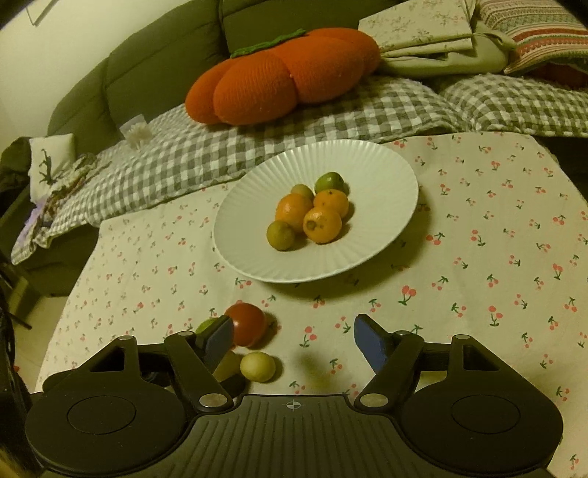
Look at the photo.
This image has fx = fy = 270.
Prompt: Taking depth into account, what's the distance between the spot at pixel (246, 147) and the spot at pixel (121, 285)? In centimeters, please. Just the number.
Response: 28

Prompt: If I'm looking through this camera, how far away is the spot at pixel (433, 140)? In centimeters, please. Just the number.
Response: 30

Prompt: What distance separates the spot at pixel (121, 285) from the camera? In centimeters, please. Just the number.
Response: 34

Prompt: With the spot at pixel (153, 242) as zero, what's the depth of the spot at pixel (129, 159)? In centimeters, please. Just the number.
Response: 13

Prompt: Is the spot at pixel (311, 364) nearer the camera than the spot at pixel (246, 147), or is it the reverse?
Response: spot at pixel (311, 364)

Prompt: From this vantage point, how far off is the spot at pixel (269, 55)? In centimeters, please. Just the number.
Response: 33

Prompt: distance the spot at pixel (129, 159) and the spot at pixel (433, 140)
In centimeters, please. Just the number.
Response: 59

